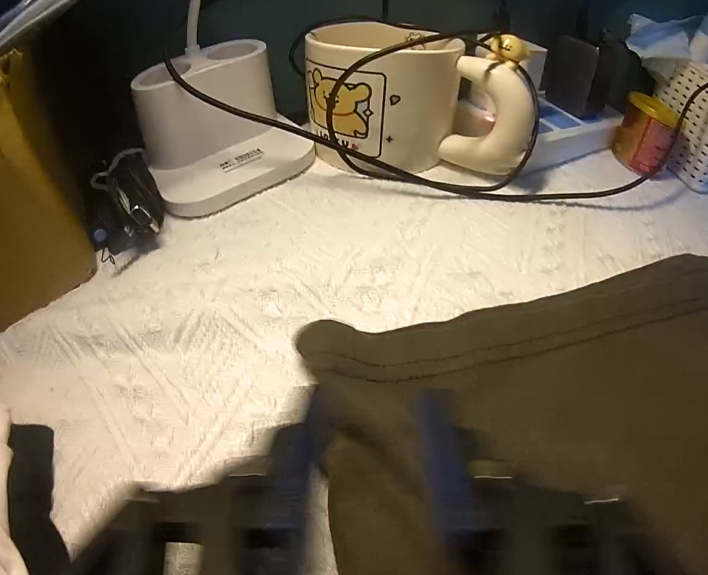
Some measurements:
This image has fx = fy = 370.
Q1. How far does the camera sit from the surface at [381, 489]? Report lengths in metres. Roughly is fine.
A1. 0.10

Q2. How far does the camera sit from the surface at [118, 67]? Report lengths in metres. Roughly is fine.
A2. 0.17

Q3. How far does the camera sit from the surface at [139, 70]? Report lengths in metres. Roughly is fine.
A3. 0.18

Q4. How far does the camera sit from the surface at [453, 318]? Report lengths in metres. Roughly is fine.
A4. 0.15

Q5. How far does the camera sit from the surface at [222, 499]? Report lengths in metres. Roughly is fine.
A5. 0.07

